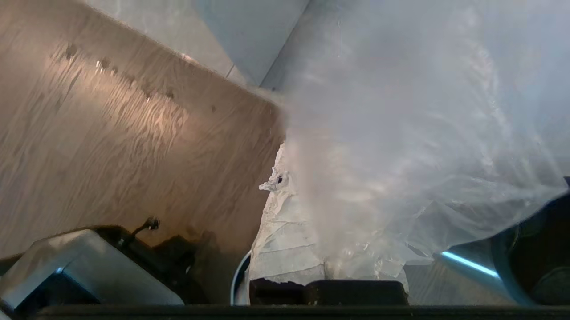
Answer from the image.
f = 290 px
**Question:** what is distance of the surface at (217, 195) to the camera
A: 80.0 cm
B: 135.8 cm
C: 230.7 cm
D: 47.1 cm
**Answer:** A

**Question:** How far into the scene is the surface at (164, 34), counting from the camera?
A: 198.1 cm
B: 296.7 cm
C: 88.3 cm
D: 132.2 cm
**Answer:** C

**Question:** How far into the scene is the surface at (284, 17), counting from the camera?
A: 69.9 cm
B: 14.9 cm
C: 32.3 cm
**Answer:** A

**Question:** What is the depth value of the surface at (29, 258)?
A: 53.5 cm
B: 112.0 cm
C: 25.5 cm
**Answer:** A

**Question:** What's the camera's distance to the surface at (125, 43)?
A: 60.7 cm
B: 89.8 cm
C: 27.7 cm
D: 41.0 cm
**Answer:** B

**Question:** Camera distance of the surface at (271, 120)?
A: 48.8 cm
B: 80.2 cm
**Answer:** B

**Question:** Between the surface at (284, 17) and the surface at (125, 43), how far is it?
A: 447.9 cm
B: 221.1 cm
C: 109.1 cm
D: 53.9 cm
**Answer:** D

